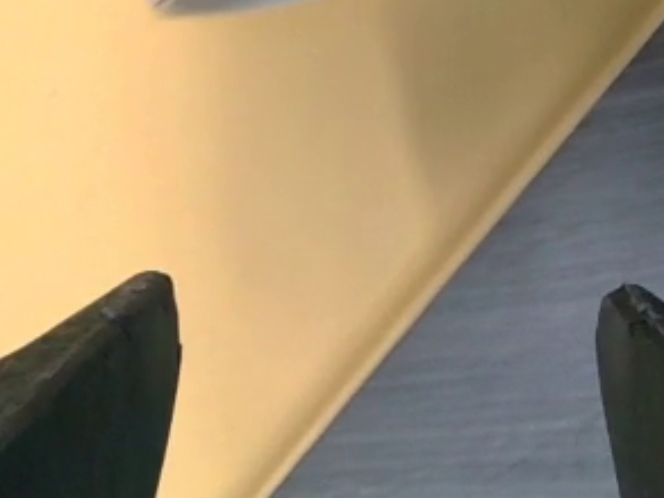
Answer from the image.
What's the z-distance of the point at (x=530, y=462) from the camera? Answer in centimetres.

Roughly 23.3 cm

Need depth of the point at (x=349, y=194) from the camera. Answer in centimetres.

Roughly 22.9 cm

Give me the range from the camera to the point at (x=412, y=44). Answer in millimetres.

Roughly 212 mm

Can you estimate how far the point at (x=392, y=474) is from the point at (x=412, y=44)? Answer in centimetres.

Roughly 10.8 cm

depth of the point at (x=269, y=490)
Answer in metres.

Roughly 0.254 m

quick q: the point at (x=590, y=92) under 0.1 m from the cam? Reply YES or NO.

NO

